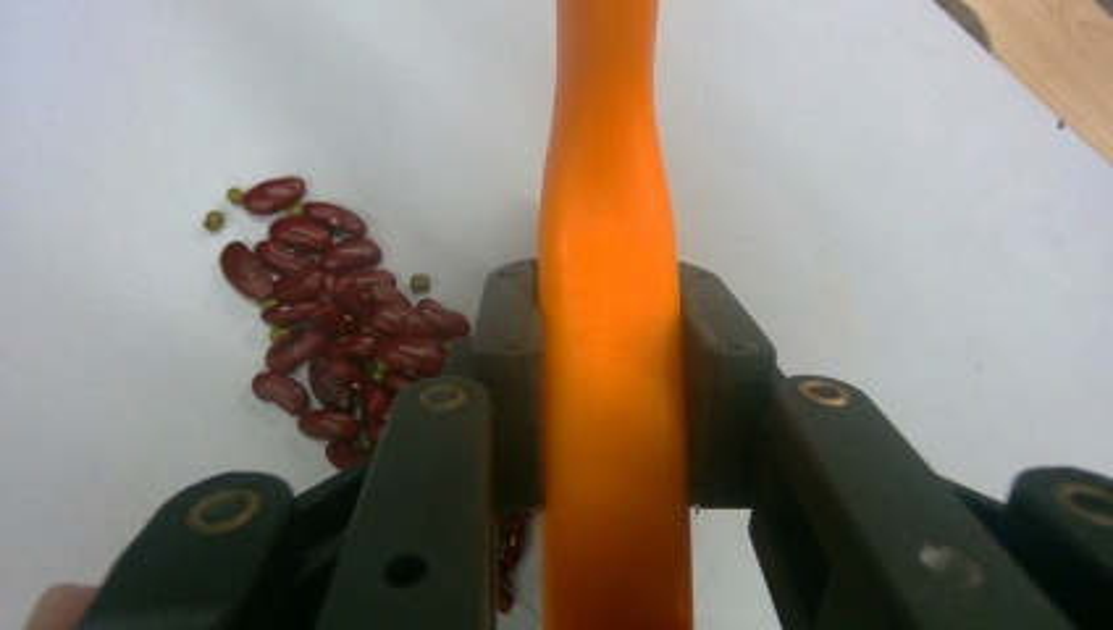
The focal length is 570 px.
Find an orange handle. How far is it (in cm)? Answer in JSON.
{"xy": [615, 544], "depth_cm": 7.6}
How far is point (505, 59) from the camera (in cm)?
17.8
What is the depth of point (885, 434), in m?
0.063
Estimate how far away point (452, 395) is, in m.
0.073
